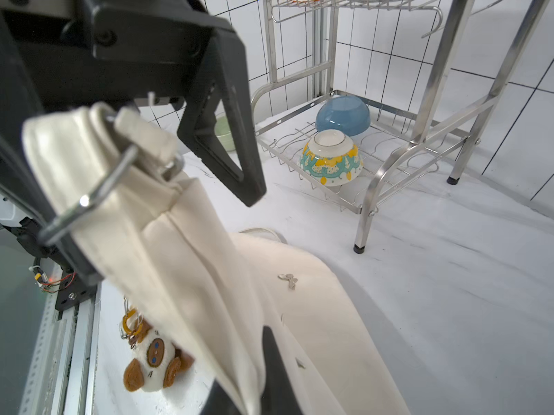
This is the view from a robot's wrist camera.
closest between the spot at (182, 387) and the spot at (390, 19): The spot at (182, 387).
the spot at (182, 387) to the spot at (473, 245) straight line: 457 mm.
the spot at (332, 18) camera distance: 505 mm.
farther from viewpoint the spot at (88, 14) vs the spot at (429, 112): The spot at (429, 112).
